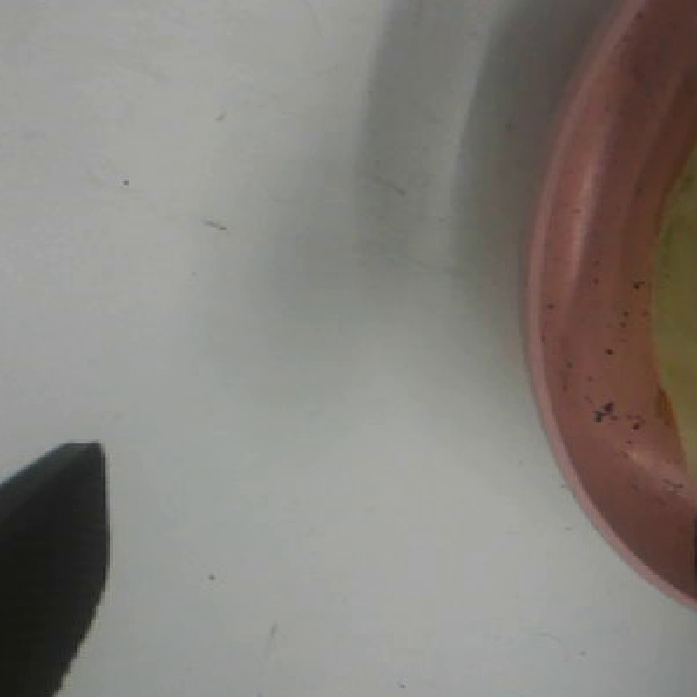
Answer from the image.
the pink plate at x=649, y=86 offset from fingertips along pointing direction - 110 mm
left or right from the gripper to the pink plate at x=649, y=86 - right
